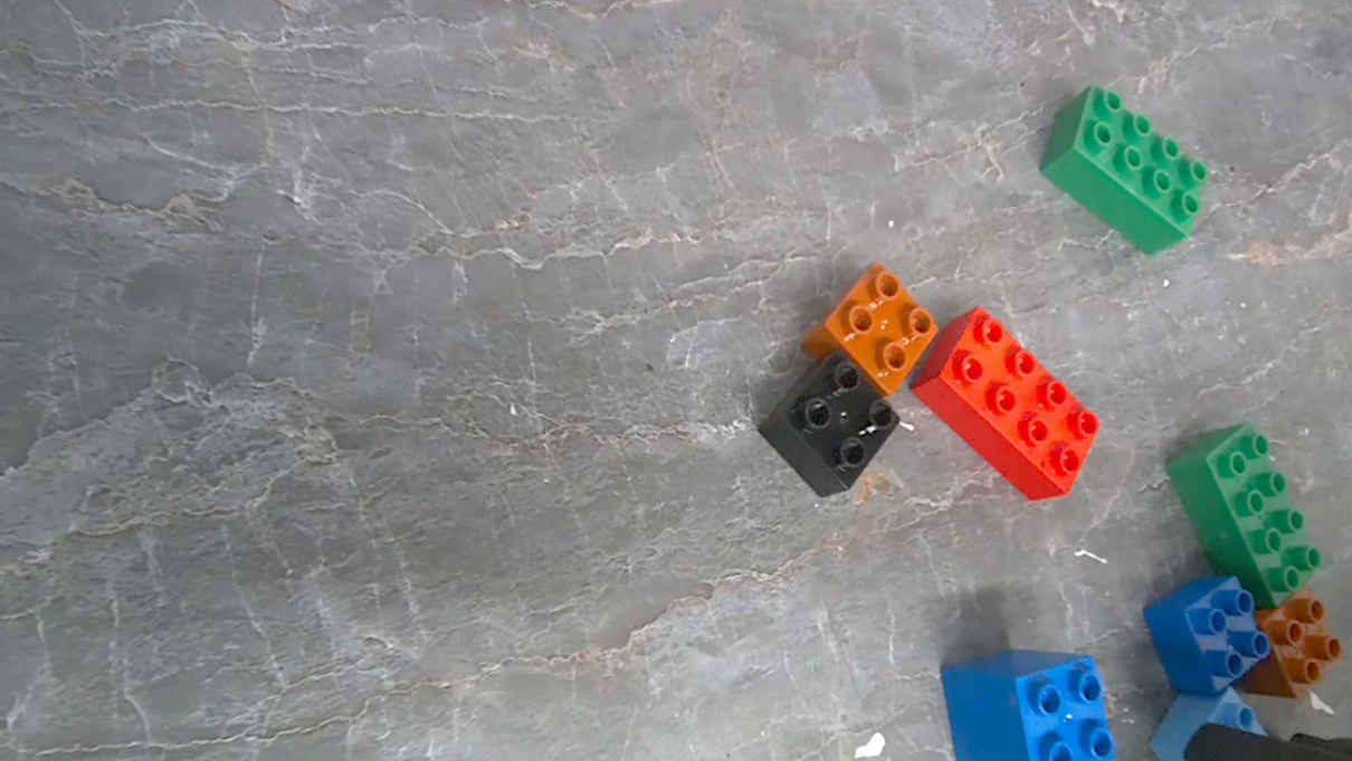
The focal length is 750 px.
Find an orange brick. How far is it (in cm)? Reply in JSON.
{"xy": [879, 327], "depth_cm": 25.0}
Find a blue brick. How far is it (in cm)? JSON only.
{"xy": [1028, 701], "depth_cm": 22.6}
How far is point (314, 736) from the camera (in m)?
0.195
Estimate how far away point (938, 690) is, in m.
0.261
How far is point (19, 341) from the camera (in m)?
0.185
